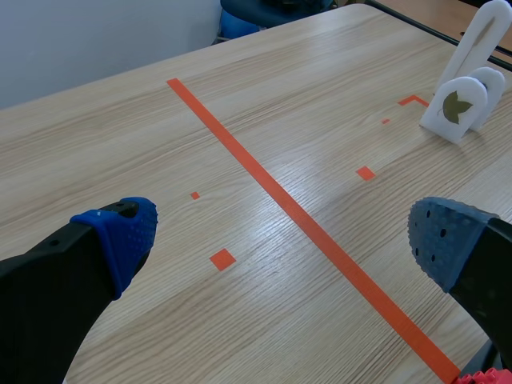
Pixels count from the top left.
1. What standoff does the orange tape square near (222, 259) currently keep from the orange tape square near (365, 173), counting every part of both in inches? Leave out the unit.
8
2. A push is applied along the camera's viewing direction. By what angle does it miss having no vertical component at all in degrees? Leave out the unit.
52
